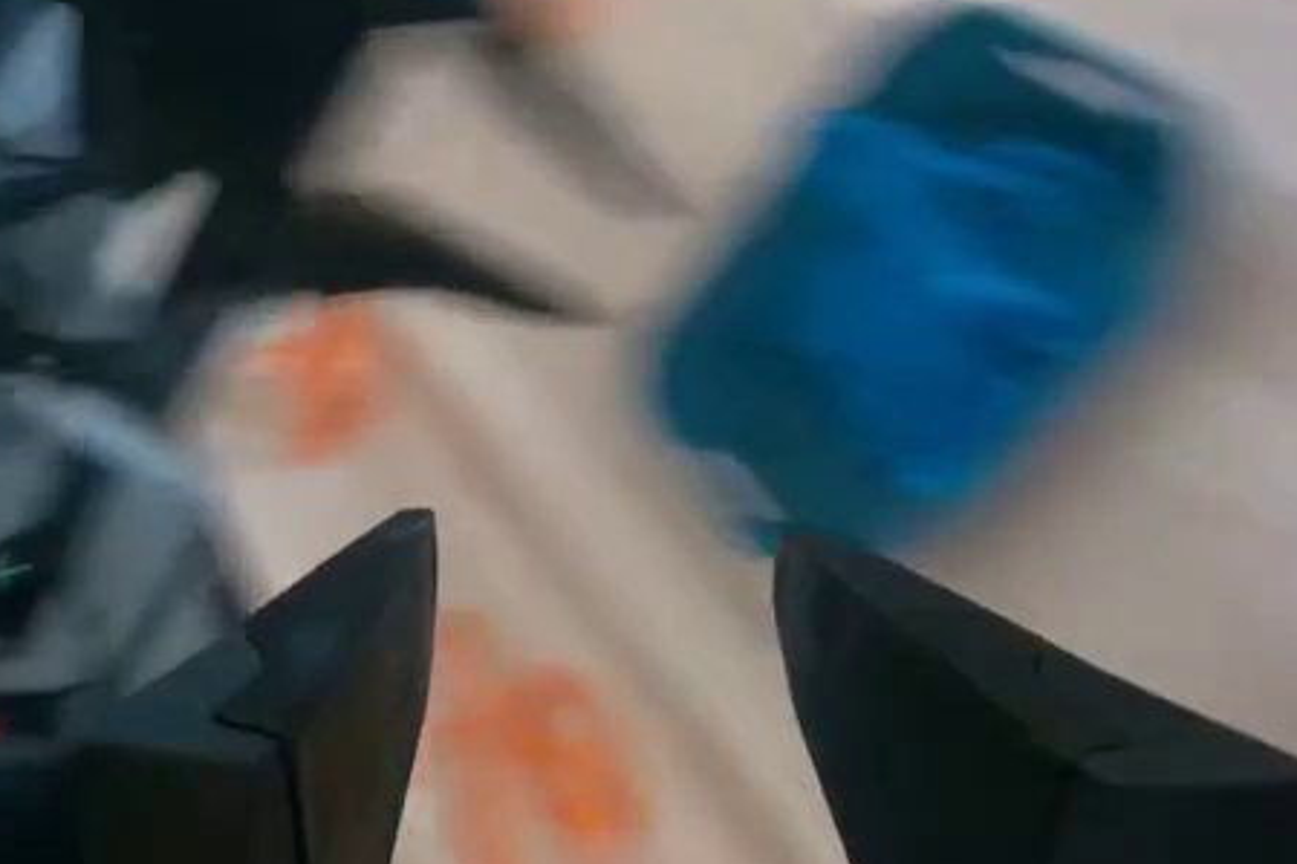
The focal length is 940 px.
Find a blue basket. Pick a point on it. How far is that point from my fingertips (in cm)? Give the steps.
Where the fingertips would meet: pixel (614, 549), depth ≈ 10.9 cm
Blue basket: pixel (937, 278), depth ≈ 25.7 cm
Forward = object depth − fingertip depth = 25.7 − 10.9 = 14.8 cm
Right of the fingertips ≈ 10.4 cm
Down from the fingertips ≈ -4.9 cm
Distance = √(forward² + right² + down²) = √(14.8² + 10.4² + (-4.9)²) = 18.7 cm
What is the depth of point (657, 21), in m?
0.408
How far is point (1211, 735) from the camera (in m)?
0.061
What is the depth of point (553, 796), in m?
0.364
